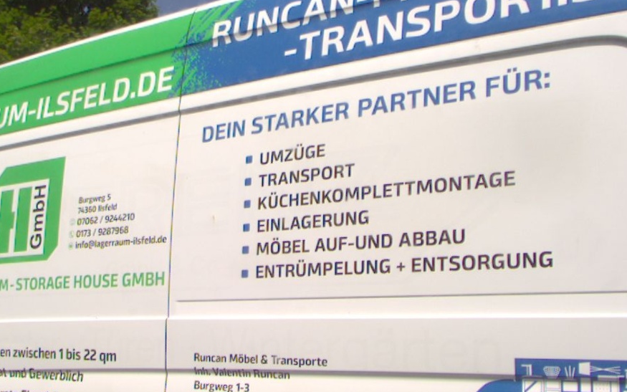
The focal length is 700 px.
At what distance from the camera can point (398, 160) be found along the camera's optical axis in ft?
7.66

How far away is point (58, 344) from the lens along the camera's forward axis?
108 inches

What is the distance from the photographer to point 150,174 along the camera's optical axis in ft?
9.01

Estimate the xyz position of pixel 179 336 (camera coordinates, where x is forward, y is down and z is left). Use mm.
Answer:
(2496, 489, 490)

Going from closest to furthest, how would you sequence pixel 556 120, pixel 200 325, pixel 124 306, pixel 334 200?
pixel 556 120 < pixel 334 200 < pixel 200 325 < pixel 124 306

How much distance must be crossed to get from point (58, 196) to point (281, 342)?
1252 millimetres

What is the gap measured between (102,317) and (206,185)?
669 mm

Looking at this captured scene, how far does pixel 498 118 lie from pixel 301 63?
0.72 m

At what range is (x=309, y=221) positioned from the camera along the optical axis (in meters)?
2.41

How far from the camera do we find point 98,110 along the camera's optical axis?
2.95 m

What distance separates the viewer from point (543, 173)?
213cm

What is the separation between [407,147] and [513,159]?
0.32m

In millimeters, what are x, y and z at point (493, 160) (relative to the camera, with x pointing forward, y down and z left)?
(2220, -95, -530)

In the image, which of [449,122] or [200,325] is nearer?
[449,122]

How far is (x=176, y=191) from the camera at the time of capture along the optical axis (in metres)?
2.68

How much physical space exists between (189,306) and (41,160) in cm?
106

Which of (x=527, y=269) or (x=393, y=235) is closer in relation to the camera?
(x=527, y=269)

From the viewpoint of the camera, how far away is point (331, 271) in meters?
2.34

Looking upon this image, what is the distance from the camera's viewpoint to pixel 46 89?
3.12m

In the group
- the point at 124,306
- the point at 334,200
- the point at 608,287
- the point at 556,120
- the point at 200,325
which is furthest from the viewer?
the point at 124,306

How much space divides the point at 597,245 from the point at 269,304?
1019 mm

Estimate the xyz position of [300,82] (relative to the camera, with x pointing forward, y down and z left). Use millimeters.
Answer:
(2551, -383, 52)
